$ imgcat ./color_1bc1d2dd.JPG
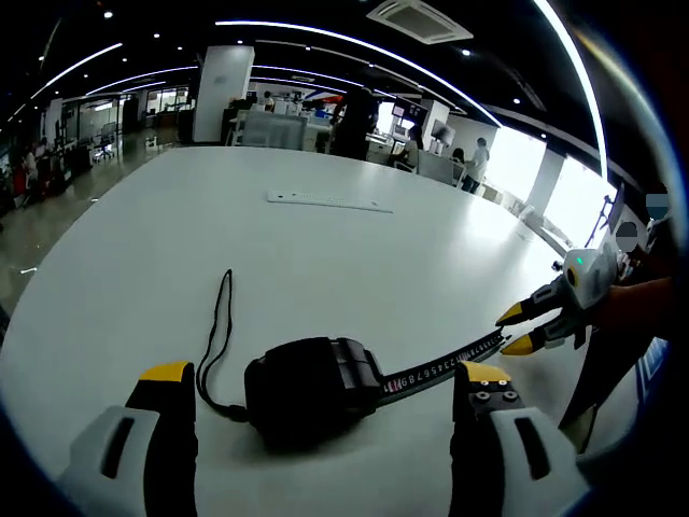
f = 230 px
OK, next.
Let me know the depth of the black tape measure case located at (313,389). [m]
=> 0.097 metres
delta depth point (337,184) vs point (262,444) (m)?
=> 0.490 metres
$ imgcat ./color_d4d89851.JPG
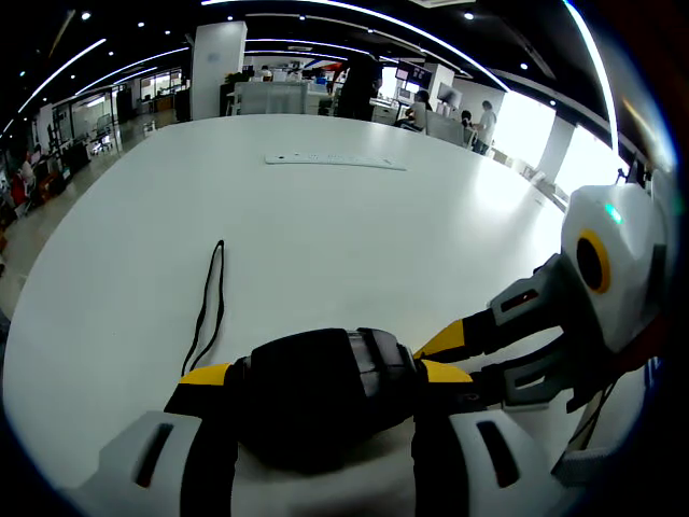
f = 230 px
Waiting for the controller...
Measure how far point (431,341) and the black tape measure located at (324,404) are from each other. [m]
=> 0.107 metres
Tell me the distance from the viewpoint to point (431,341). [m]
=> 0.143 metres
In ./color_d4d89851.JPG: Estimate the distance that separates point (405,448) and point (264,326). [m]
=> 0.134 metres
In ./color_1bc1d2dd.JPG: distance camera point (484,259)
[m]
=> 0.477 metres
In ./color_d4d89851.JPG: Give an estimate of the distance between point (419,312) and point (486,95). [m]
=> 6.487 metres
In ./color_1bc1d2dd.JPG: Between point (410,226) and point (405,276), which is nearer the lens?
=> point (405,276)
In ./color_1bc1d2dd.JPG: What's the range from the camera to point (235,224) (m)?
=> 0.336 metres
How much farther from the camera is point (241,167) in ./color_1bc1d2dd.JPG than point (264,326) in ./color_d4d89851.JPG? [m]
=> 0.426 metres
